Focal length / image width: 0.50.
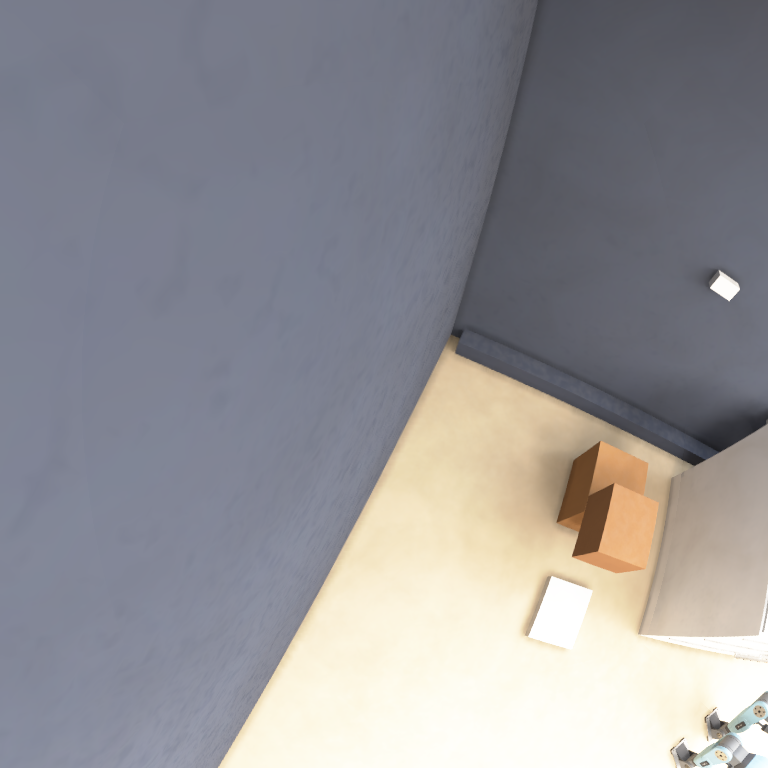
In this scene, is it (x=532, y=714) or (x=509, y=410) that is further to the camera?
(x=509, y=410)

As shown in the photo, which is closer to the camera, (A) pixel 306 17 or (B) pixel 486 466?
(A) pixel 306 17

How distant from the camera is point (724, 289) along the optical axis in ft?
3.63

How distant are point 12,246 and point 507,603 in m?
1.99

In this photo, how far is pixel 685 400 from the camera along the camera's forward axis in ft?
5.67

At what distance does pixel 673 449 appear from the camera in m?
1.92

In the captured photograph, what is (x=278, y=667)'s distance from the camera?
1.38 metres

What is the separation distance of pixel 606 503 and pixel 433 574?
84.4cm

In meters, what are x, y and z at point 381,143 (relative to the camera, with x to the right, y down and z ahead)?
(-0.003, -0.261, 0.362)

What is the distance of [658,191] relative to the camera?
1037 mm

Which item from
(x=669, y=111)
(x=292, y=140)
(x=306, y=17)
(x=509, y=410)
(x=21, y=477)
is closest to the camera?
(x=21, y=477)

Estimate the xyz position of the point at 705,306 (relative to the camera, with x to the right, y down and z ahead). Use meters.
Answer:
(1.423, -0.343, 1.262)

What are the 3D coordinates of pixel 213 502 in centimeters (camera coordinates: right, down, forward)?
(-17.4, 12.1, 35.4)

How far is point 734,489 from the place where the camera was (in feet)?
4.16

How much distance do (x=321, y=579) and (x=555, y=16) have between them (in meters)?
2.25

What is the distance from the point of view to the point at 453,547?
1.71 metres

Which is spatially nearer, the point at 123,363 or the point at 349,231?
the point at 123,363

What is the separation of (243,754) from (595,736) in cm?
175.5

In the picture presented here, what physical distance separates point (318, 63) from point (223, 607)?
66.7 centimetres

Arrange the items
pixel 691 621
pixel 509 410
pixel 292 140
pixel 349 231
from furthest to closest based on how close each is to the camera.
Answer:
1. pixel 509 410
2. pixel 691 621
3. pixel 349 231
4. pixel 292 140

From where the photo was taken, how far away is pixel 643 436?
1977mm

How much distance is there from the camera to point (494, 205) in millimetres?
1469

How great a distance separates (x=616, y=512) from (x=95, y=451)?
64.23 inches
